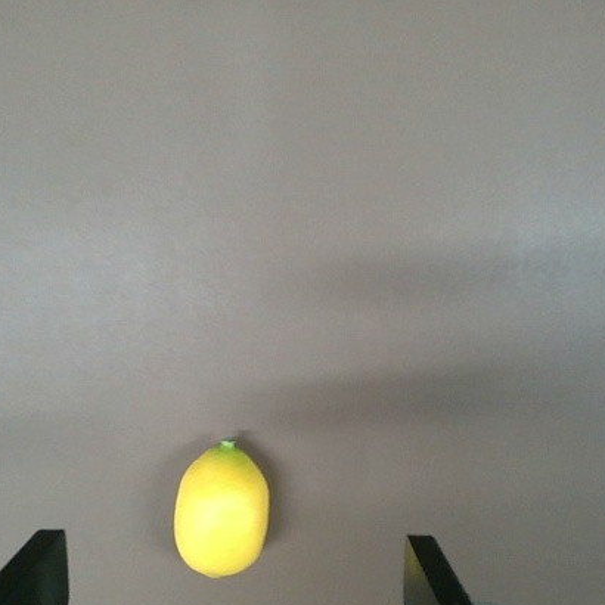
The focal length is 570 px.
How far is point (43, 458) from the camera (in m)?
0.405
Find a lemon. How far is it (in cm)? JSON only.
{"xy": [220, 514], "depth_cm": 35.0}
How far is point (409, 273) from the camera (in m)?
0.395
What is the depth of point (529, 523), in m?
0.415
